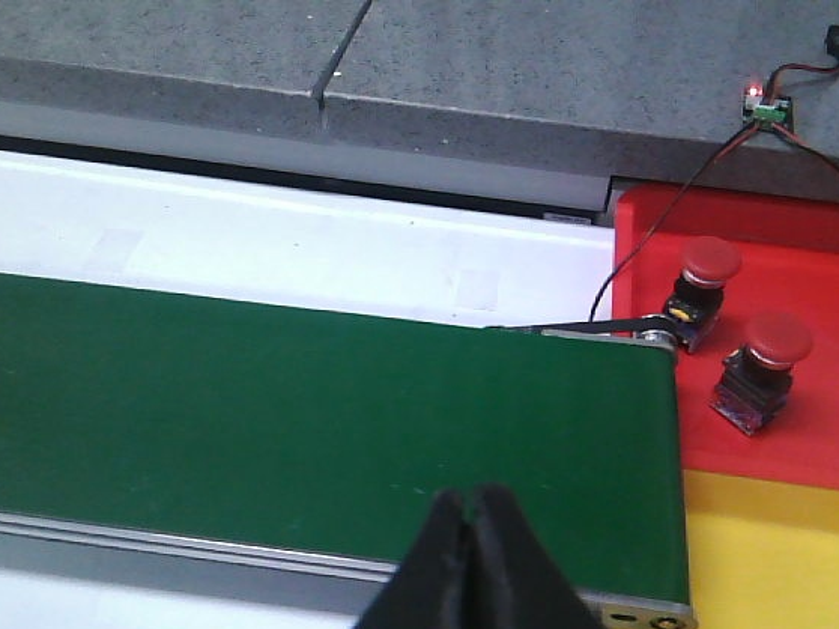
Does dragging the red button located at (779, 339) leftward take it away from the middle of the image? No
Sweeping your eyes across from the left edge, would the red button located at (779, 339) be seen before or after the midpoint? After
